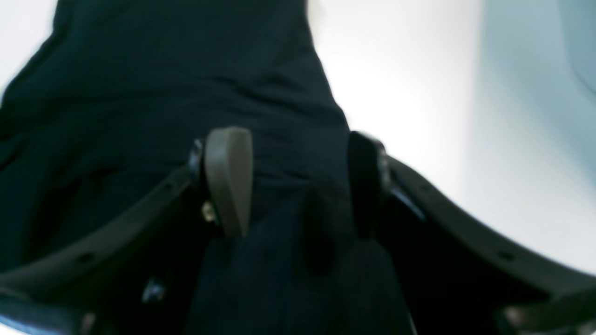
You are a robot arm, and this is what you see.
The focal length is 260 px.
Could you estimate how far the point at (367,35) is from the camera, in inches? Reply in plain English. The camera is 7.2 inches from the point at (367,35).
Compute the depth difference, the point at (396,146) minus the point at (425,206). In inches, please. Reply in plain English. 3.8 inches.
Which of these is closer to the viewer: the point at (167,152) or the point at (491,54)? Reply in plain English. The point at (167,152), it seems.
